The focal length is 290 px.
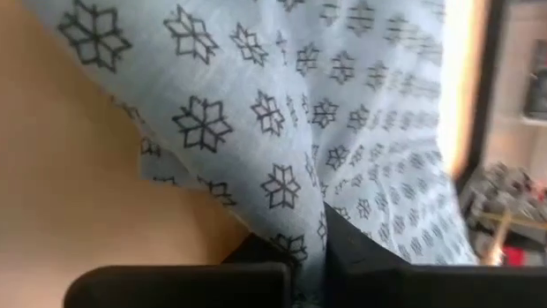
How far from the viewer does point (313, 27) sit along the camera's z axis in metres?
0.107

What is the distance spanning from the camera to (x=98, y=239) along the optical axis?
77mm

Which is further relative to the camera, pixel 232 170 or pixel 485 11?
pixel 485 11

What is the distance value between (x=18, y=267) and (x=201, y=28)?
7.2 cm

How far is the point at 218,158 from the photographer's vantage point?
0.067 metres

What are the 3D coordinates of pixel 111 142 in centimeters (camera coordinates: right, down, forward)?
(-4.3, -0.3, 7.5)

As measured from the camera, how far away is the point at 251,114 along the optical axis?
6.9 centimetres

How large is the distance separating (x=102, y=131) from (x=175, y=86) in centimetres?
2.8

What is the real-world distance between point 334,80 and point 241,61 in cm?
5.5

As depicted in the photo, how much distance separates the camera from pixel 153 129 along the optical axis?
0.211 feet

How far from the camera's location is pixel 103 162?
0.075 m

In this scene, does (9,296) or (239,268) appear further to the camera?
(9,296)

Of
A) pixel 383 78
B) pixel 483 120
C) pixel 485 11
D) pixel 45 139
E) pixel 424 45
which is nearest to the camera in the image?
pixel 45 139

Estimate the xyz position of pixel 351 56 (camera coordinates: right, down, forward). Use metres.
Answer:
(0.032, -0.040, 0.118)

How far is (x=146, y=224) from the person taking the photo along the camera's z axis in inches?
3.38

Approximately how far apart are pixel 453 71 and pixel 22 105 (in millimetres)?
290

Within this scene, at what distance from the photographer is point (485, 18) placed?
0.290 metres

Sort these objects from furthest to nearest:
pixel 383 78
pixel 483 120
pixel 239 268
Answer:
pixel 483 120, pixel 383 78, pixel 239 268

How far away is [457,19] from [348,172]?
7.95 inches

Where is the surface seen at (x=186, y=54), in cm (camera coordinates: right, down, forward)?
(-1.9, -2.2, 6.2)

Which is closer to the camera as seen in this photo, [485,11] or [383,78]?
[383,78]

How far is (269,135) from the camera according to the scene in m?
0.070
